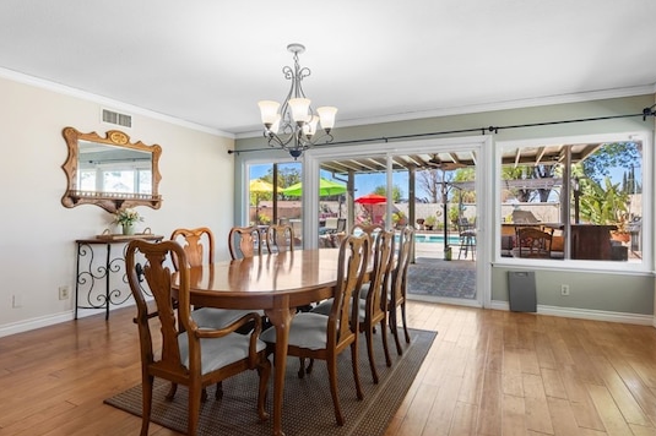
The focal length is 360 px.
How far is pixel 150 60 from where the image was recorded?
3.14 meters

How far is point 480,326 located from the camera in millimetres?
3673

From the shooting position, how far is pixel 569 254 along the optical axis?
13.6ft

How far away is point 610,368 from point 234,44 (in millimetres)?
3726

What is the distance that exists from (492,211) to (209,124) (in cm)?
410

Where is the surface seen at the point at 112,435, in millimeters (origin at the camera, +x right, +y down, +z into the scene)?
(-1121, 1131, 1891)

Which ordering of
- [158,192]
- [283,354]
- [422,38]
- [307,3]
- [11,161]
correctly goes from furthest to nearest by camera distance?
1. [158,192]
2. [11,161]
3. [422,38]
4. [307,3]
5. [283,354]

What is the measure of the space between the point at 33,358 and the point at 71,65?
250 cm

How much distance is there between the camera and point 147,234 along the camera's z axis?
4.40 meters

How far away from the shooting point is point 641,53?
2933mm

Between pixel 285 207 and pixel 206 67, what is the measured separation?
9.25 feet

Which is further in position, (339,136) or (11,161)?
(339,136)

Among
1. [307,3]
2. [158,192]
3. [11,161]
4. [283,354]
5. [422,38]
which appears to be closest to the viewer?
[283,354]

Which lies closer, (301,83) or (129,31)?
(129,31)

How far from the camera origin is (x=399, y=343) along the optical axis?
9.84ft

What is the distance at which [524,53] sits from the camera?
9.66ft

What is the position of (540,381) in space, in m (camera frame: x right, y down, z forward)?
(1.45, 1.12, 2.48)

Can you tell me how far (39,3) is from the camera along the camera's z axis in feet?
7.48

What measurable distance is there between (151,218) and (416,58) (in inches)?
147

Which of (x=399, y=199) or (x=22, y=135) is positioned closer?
(x=22, y=135)

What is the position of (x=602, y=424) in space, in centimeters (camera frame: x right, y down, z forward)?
(150, 113, 198)

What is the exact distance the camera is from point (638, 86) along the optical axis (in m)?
3.67

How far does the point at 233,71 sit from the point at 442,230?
10.4 feet
